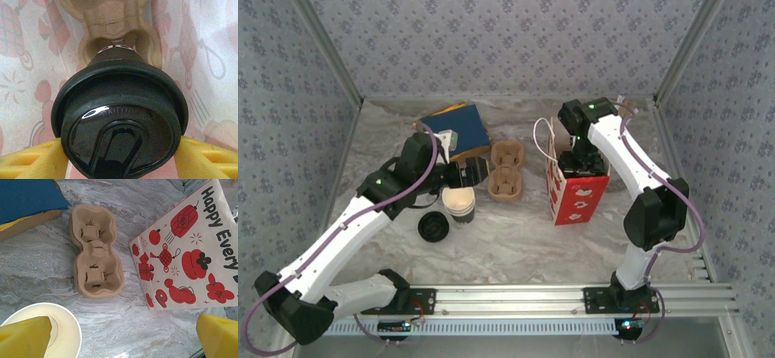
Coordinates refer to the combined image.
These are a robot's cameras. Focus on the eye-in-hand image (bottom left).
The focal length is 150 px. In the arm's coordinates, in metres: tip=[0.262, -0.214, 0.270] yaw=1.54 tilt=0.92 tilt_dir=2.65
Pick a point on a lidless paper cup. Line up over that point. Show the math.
Lidless paper cup: pixel (55, 328)
Spot straight below the gripper: (79, 322)
Offset right in the image ≈ -0.013 m
Offset up in the image ≈ -0.010 m
Image right, in the arm's axes = (cos(yaw), sin(yaw)) = (cos(1.54), sin(1.54)) = (0.031, 1.000)
Image up, in the arm's axes = (-sin(yaw), cos(yaw)) = (-1.000, 0.031)
Move = offset right × image right + offset up × image up = -0.013 × (0.031, 1.000) + (-0.010) × (-1.000, 0.031) = (0.010, -0.013) m
Target = tip + move = (0.262, -0.214) + (0.010, -0.013) = (0.272, -0.227) m
Distance to move = √(0.010² + (-0.013)²) = 0.016 m
Lined up to begin with (within 0.02 m)? 0.016 < 0.02, so yes
